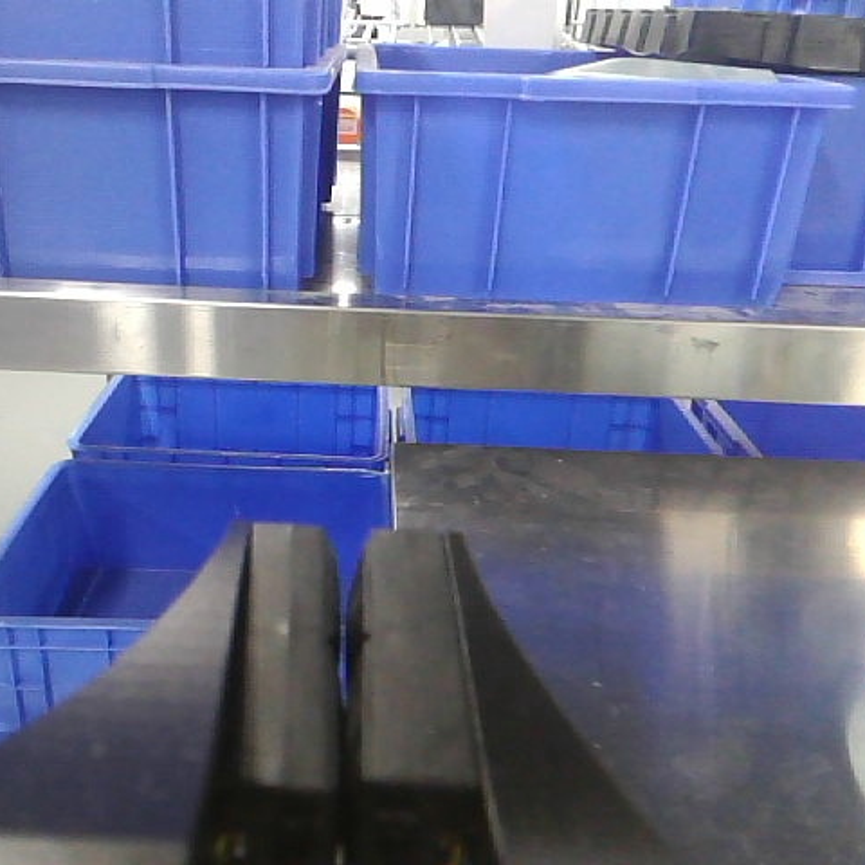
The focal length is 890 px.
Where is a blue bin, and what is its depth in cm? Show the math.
Position in the image: (519, 181)
Opposite edges: (363, 169), (806, 187)
Apparent size = sqrt((806 - 363)^2 + (187 - 169)^2) = 443 px
Real size: about 32.1 cm
Distance = focal length * real size / apparent size = 890 * 32.1 / 443 = 64.5 cm
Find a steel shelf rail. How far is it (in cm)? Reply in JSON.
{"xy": [829, 346], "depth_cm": 62.3}
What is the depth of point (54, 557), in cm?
105.9
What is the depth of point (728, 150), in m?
0.641
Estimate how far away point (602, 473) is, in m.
0.632
